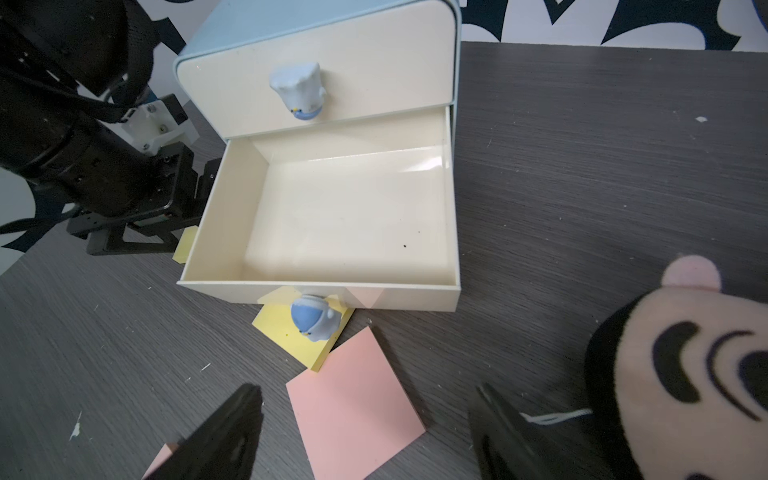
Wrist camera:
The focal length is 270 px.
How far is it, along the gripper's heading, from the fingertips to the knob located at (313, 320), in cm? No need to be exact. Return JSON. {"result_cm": 6}
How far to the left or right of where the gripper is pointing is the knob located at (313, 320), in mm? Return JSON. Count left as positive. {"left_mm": 34}
